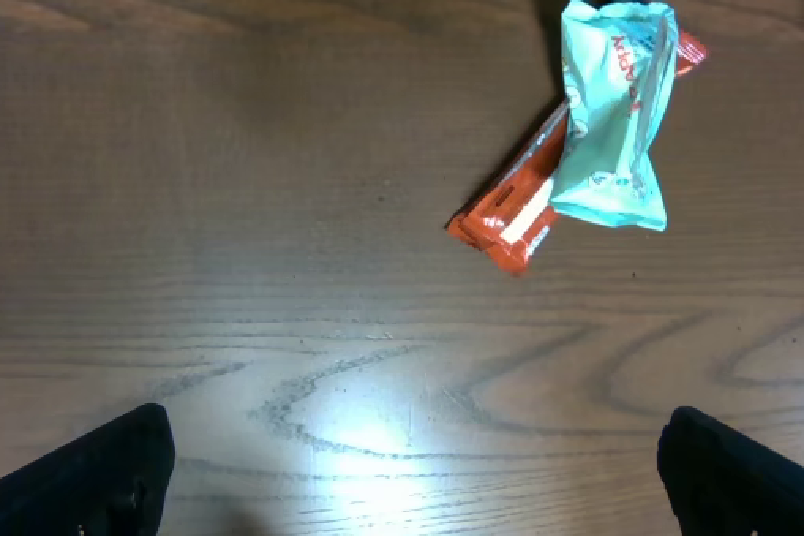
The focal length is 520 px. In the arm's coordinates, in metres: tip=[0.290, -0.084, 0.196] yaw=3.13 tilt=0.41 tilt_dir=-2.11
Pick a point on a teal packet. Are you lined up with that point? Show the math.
Teal packet: at (621, 38)
Spot straight below the gripper: (334, 275)
Gap right in the image ≈ 0.144 m
Gap up in the image ≈ 0.129 m
Image right, in the arm's axes = (cos(yaw), sin(yaw)) = (cos(3.13), sin(3.13)) = (-1.000, 0.012)
Image up, in the arm's axes = (-sin(yaw), cos(yaw)) = (-0.012, -1.000)
Move = gap right × image right + gap up × image up = 0.144 × (-1.000, 0.012) + 0.129 × (-0.012, -1.000) = (-0.146, -0.127) m
Target = tip + move = (0.290, -0.084) + (-0.146, -0.127) = (0.144, -0.211) m
Distance to move = √((-0.146)² + (-0.127)²) = 0.194 m
Lined up (within 0.02 m)? 0.194 ≥ 0.02, so no
